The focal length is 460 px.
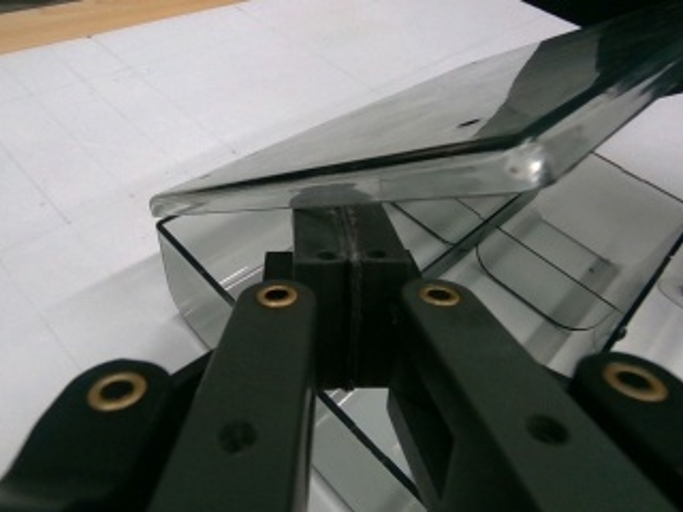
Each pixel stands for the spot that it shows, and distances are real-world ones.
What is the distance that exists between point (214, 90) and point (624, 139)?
11.00 inches

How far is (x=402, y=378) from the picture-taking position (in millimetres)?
83

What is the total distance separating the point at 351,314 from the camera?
0.271 feet

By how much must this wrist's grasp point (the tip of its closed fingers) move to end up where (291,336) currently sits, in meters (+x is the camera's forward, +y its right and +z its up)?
(-0.041, -0.004, -0.016)

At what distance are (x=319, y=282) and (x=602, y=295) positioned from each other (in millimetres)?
192

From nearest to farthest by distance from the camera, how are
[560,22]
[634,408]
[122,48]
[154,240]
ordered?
[634,408] → [154,240] → [122,48] → [560,22]

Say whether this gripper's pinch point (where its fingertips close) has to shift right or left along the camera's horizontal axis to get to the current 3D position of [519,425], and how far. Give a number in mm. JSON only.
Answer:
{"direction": "right", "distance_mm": 23}

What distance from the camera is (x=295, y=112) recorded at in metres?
0.281

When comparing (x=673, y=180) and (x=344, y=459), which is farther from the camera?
(x=673, y=180)

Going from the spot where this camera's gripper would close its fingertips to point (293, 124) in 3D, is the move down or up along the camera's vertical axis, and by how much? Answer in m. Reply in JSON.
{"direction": "up", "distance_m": 0.073}

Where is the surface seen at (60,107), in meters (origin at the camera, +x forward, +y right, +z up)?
(0.242, -0.154, 0.082)

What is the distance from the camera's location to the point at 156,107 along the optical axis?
0.258 m

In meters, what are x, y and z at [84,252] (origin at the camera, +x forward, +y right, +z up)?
(0.184, -0.106, 0.001)

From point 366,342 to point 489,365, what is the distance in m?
0.025

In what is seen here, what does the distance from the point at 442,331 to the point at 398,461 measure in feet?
0.332

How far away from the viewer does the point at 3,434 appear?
13.4cm

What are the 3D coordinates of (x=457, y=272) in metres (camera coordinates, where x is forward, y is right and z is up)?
(0.215, 0.052, -0.007)

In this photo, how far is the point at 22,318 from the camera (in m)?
0.160

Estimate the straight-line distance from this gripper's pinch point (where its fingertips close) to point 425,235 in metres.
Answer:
0.130

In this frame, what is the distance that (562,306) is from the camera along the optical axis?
0.217 meters

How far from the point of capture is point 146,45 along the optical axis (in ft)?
0.986

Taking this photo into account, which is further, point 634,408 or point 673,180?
point 673,180

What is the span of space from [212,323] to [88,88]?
0.634ft

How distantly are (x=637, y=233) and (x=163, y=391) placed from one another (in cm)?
27.7

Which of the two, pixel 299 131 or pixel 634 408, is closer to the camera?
pixel 634 408

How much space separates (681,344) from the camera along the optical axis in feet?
0.708

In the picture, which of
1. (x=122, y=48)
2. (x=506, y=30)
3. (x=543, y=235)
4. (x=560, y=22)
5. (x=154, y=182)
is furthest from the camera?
(x=560, y=22)
